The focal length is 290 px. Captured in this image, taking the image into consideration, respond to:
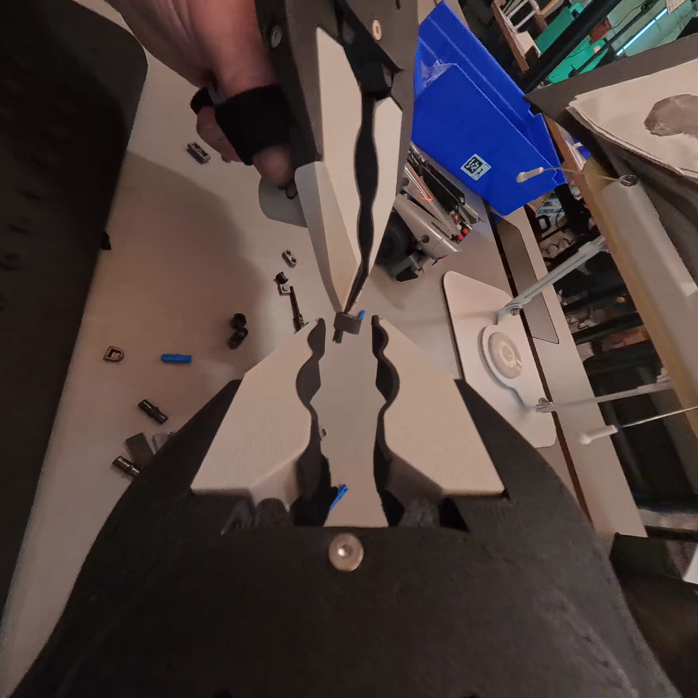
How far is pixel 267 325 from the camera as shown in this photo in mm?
221

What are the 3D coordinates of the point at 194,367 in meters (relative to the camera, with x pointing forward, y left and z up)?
(0.185, 0.097, -0.012)

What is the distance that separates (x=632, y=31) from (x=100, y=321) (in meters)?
5.717

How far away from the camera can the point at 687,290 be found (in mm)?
209

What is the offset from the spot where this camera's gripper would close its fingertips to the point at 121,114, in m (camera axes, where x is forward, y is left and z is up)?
(0.048, 0.156, 0.146)

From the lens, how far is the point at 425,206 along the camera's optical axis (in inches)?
11.08

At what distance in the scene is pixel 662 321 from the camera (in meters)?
0.223

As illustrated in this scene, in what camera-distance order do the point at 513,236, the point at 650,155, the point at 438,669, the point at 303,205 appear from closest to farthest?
1. the point at 438,669
2. the point at 303,205
3. the point at 650,155
4. the point at 513,236

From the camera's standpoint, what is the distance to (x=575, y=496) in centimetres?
36.7

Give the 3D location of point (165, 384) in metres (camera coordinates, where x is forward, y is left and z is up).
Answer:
(0.173, 0.109, -0.021)

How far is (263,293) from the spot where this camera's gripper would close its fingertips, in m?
0.106

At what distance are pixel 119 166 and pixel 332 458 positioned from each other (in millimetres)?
246

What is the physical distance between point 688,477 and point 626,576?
0.912m

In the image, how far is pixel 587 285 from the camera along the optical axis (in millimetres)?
1750

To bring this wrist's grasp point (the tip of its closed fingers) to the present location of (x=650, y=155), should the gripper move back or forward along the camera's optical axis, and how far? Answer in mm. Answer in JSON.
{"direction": "forward", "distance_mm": 81}

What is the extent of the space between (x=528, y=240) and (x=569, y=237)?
5.255 feet

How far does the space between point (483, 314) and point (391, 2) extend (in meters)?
0.329

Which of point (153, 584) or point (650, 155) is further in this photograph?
point (650, 155)

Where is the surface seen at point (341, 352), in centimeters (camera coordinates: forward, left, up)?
(25.1, 0.6, -0.3)

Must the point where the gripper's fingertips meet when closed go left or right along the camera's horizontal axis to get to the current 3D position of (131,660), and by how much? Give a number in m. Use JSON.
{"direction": "left", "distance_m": 0.029}

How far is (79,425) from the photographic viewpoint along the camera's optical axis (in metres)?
0.147

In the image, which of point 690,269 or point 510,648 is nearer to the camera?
point 510,648

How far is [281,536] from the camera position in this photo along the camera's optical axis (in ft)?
0.168

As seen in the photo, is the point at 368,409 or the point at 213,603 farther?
the point at 368,409

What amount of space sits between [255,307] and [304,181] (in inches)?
4.80

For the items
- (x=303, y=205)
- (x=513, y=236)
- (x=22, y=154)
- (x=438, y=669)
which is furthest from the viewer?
(x=513, y=236)

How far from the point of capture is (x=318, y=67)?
103 mm
